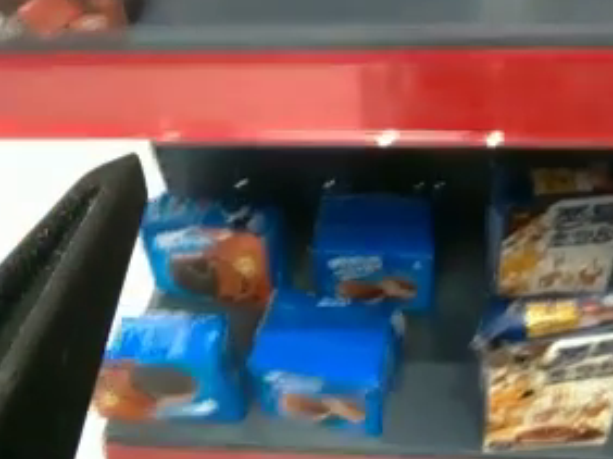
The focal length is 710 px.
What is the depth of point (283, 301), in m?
0.607
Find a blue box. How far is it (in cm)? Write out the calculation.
Pixel: (218, 255)
Edge pixels: (206, 296), (219, 205)
Span in the image = √((219 - 206)² + (296 - 205)²) = 92 px
True span ≈ 9.3 cm
Distance from the camera = focal length · true span / span in the image = 710 · 9.3 / 92 = 71.8 cm
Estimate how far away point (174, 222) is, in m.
0.677
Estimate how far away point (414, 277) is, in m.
0.663
